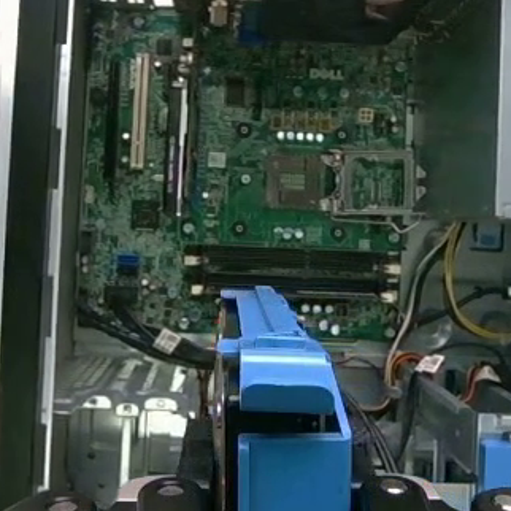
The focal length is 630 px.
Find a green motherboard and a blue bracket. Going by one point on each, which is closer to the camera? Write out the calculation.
Green motherboard: at (249, 164), depth ~ 48.0 cm
Blue bracket: at (291, 473), depth ~ 11.5 cm
Comparison: 11.5 < 48.0
Closer: blue bracket
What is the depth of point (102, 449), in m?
0.484
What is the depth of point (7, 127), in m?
0.495
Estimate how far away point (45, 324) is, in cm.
32.2
